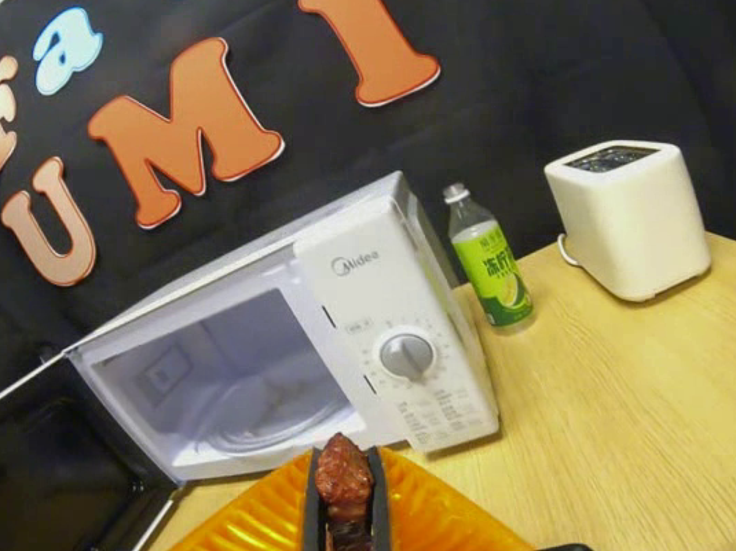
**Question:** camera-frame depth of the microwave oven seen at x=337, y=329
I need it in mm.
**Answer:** The microwave oven seen at x=337, y=329 sits about 322 millimetres away.

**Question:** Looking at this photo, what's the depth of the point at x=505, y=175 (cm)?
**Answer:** Roughly 68.7 centimetres.

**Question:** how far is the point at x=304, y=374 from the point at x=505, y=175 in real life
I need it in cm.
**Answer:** Estimated: 47.9 centimetres.

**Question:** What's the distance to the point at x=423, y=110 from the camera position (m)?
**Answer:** That's 0.658 metres.

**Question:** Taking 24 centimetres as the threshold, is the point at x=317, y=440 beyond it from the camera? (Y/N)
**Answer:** Y

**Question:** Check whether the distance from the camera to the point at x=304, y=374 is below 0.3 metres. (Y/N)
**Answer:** N

